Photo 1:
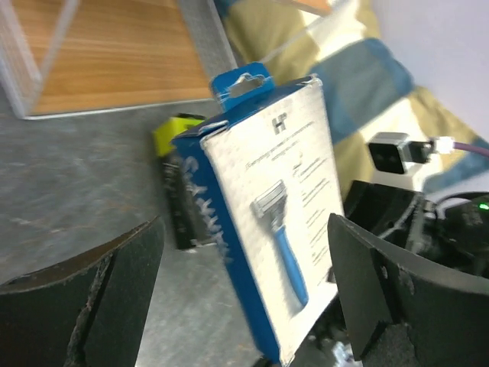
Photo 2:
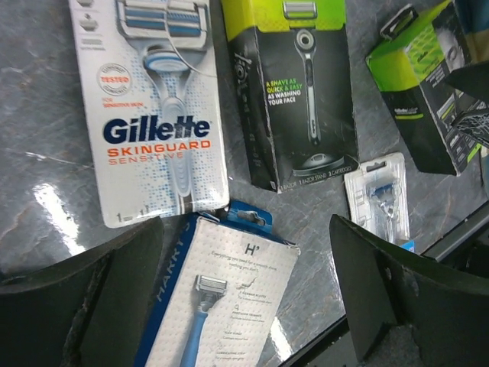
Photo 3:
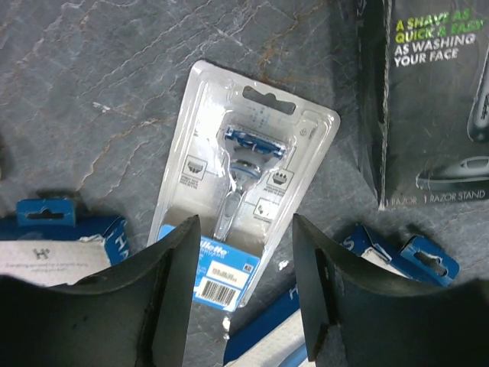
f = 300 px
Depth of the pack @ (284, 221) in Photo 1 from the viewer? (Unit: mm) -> about 215 millimeters
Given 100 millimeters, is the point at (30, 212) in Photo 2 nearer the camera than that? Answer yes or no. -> no
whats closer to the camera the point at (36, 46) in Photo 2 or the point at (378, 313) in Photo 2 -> the point at (378, 313) in Photo 2
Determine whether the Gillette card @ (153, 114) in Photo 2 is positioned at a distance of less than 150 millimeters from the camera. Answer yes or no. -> no
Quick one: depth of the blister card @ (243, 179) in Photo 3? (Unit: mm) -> about 212 millimeters
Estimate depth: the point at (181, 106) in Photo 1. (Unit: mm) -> about 493 millimeters
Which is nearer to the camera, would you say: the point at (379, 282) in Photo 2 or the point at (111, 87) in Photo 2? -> the point at (379, 282) in Photo 2
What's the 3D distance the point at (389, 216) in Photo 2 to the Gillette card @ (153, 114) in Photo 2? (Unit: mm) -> about 321 millimeters
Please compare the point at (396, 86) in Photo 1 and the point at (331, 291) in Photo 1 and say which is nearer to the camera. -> the point at (331, 291) in Photo 1
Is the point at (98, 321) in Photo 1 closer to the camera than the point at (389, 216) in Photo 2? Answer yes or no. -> yes
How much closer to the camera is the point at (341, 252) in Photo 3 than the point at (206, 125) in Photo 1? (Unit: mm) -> 80 millimeters
